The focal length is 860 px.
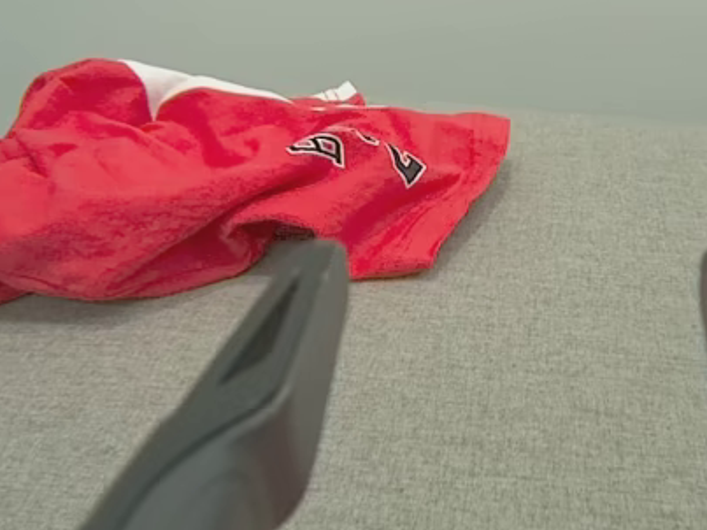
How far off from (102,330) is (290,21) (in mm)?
539

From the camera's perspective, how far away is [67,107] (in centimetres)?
40.9

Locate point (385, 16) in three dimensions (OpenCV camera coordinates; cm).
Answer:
(3.0, -22.6, 77.7)

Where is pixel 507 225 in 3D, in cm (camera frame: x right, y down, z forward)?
(6.6, -1.7, 35.9)

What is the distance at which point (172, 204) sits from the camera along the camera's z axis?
314 millimetres

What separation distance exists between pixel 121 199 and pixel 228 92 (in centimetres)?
11.0

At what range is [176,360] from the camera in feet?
0.991

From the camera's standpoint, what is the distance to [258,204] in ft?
1.064

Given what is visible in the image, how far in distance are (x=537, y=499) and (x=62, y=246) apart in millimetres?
179

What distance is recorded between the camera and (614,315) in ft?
0.996

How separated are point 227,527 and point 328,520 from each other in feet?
0.575

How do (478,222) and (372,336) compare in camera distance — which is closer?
(372,336)

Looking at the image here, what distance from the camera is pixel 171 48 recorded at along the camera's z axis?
83.7 cm

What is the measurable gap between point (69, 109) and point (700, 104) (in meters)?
0.573

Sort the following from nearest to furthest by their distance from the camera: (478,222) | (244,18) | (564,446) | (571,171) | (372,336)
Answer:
1. (564,446)
2. (372,336)
3. (478,222)
4. (571,171)
5. (244,18)

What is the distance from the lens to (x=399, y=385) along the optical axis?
0.284m

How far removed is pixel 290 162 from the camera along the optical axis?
33.1 cm

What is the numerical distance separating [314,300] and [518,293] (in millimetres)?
231

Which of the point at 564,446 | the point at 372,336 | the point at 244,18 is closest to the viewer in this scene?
the point at 564,446

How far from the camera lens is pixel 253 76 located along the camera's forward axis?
83.5 centimetres

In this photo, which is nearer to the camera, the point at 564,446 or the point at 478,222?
the point at 564,446

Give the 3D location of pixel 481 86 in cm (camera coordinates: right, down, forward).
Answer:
(12.0, -16.7, 79.2)
